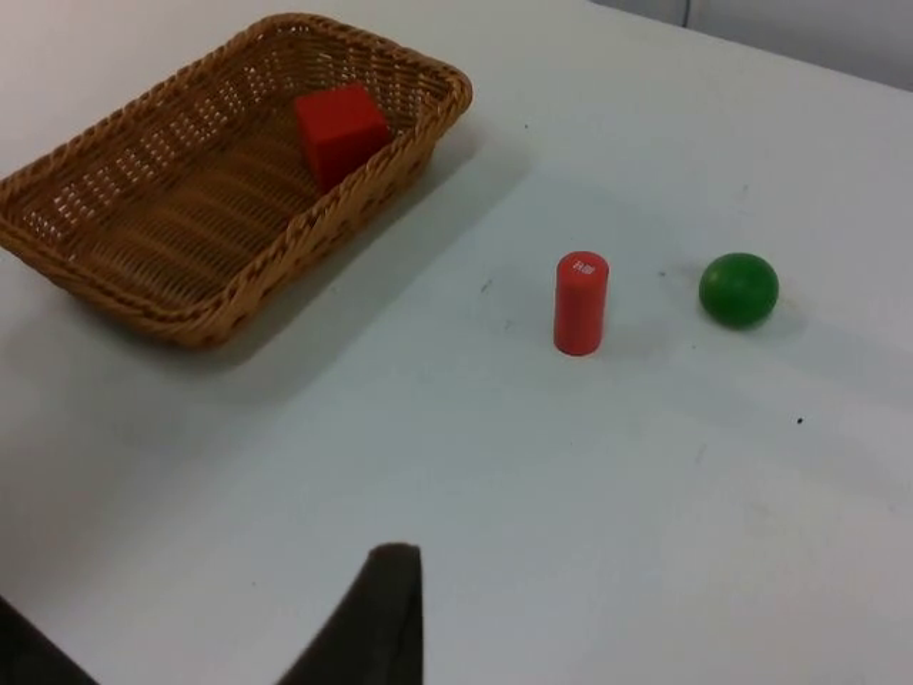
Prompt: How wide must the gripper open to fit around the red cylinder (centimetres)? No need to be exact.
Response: Around 3 cm

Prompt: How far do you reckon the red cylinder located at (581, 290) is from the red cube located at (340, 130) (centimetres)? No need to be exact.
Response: Around 21 cm

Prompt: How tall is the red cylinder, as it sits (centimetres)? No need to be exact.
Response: Around 6 cm

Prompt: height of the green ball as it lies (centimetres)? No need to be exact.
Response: Around 4 cm

